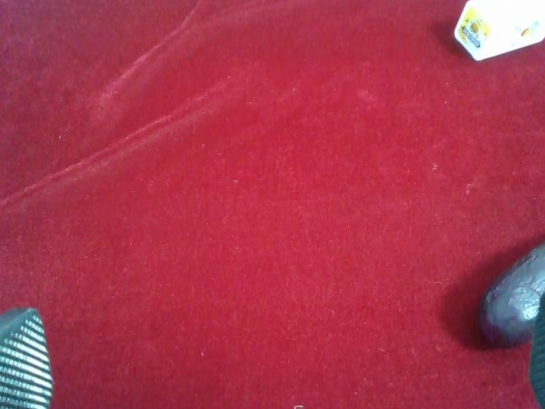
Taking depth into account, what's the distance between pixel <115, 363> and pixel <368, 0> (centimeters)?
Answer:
Best guess: 42.3 cm.
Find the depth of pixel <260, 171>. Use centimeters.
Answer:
Roughly 45.5 cm from the viewpoint.
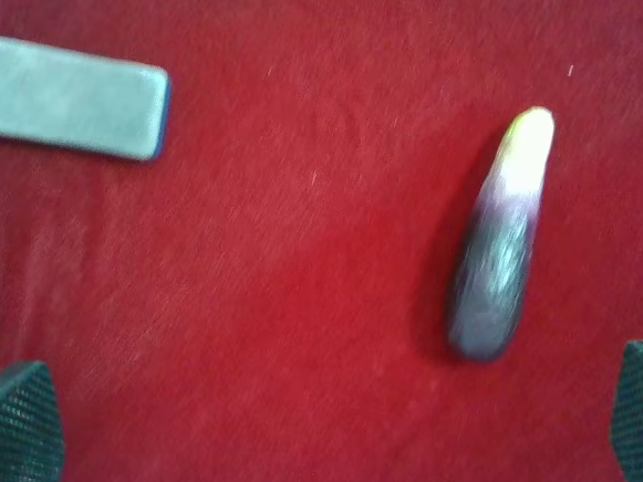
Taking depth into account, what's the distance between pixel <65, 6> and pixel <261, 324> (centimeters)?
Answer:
Best guess: 23.6 cm.
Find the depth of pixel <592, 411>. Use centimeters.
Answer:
Roughly 41.7 cm from the viewpoint.
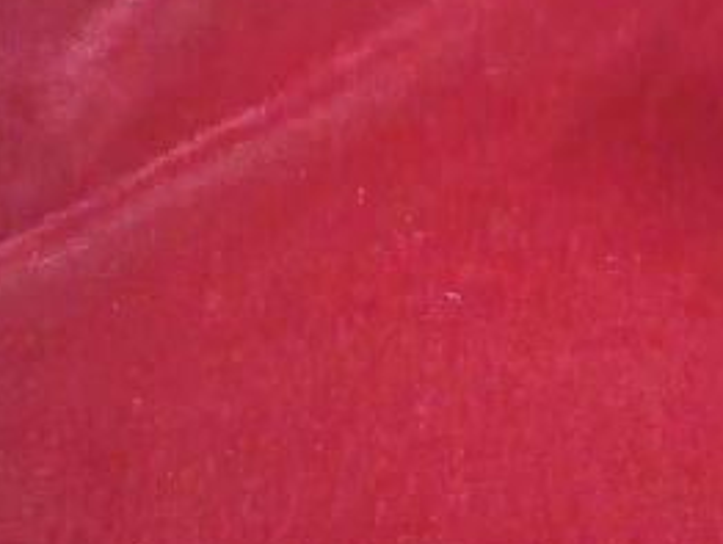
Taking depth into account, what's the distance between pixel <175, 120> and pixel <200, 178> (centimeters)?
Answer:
Best guess: 2.2 cm.
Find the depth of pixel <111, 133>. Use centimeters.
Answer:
Roughly 48.1 cm from the viewpoint.
